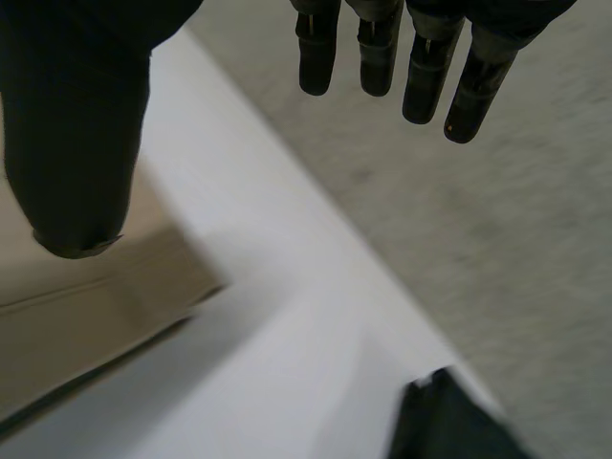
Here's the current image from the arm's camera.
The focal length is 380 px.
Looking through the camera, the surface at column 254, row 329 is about 11.9 inches away.
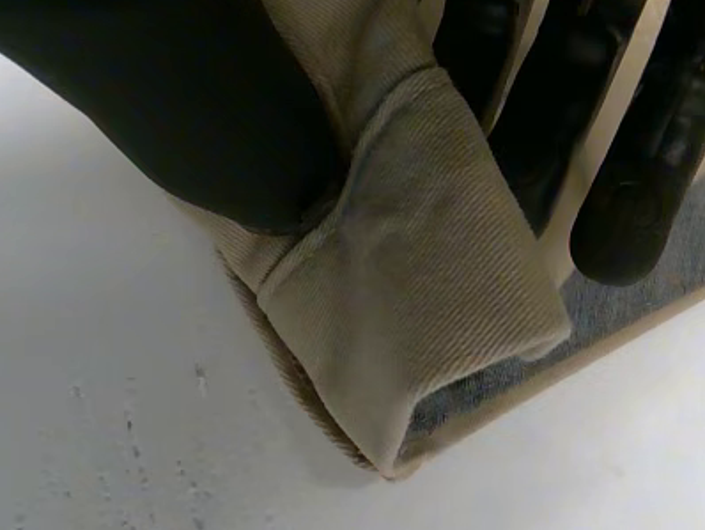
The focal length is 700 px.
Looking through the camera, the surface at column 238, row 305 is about 5.3 inches away.
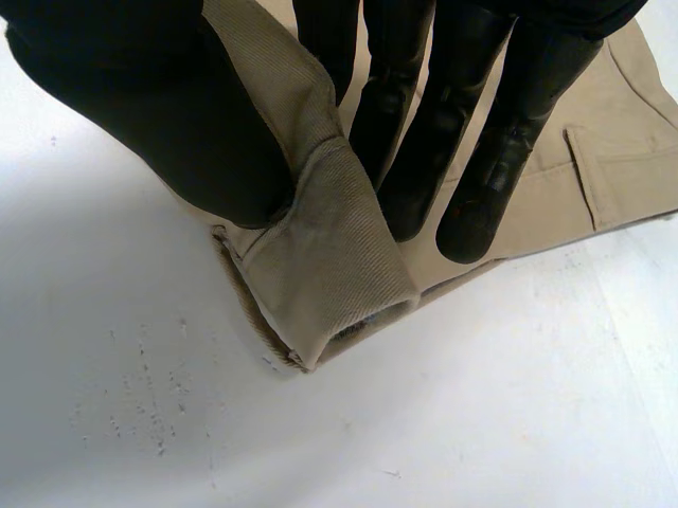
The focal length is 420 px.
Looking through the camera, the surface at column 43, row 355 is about 4.6 inches away.
